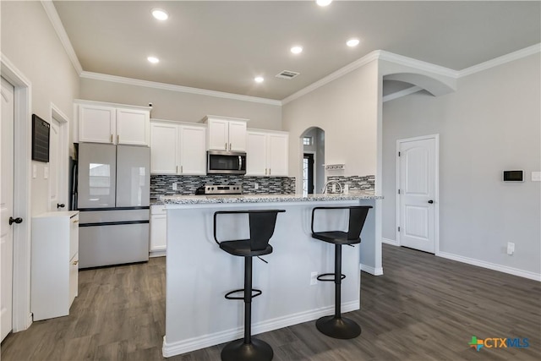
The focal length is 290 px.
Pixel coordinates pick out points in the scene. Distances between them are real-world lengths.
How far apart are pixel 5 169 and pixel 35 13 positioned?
1421 millimetres

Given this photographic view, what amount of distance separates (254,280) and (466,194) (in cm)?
379

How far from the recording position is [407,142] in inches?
207

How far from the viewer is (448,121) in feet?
15.1

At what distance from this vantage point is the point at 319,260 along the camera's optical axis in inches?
104

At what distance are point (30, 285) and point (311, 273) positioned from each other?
8.02 ft

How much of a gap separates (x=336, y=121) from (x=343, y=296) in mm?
2753

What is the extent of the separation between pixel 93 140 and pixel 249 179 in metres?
2.81

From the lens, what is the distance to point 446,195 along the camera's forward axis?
464 cm

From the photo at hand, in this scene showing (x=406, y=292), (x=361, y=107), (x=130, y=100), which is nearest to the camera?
(x=406, y=292)

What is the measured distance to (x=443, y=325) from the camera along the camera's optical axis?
8.13 ft

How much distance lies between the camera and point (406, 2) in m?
2.74

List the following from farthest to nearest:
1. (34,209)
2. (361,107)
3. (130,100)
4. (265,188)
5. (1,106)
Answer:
1. (265,188)
2. (130,100)
3. (361,107)
4. (34,209)
5. (1,106)

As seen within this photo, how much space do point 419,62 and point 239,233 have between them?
12.0ft

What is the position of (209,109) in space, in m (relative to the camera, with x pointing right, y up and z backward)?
(-1.19, 1.38, -5.56)

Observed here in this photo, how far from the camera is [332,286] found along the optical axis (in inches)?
106

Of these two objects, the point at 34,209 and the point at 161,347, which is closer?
the point at 161,347

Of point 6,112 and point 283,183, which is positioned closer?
point 6,112

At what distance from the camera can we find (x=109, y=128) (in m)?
4.20

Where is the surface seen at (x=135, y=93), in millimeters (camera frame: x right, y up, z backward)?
(-2350, 1518, -4977)

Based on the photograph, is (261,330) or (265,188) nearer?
(261,330)

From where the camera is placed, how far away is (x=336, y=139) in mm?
4543

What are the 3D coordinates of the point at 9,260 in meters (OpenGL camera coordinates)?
(-2.05, -0.63, -2.24)
